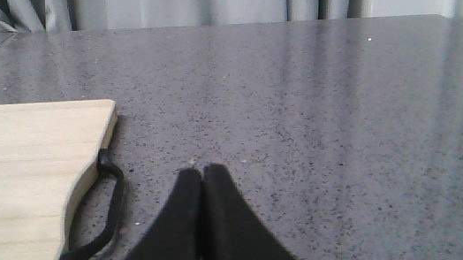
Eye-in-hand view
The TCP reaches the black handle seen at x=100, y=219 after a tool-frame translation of 62 millimeters to the left, 98 millimeters down and 117 millimeters forward.
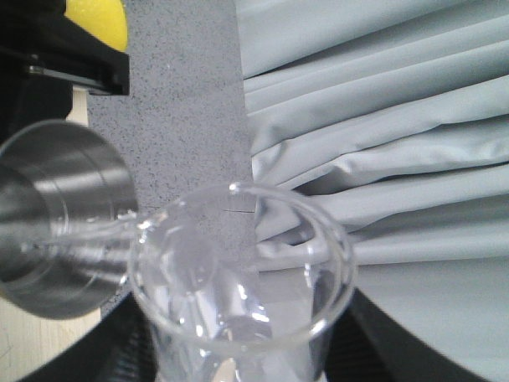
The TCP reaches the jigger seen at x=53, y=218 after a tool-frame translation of 55 millimeters to the left, 22 millimeters up and 11 millimeters forward.
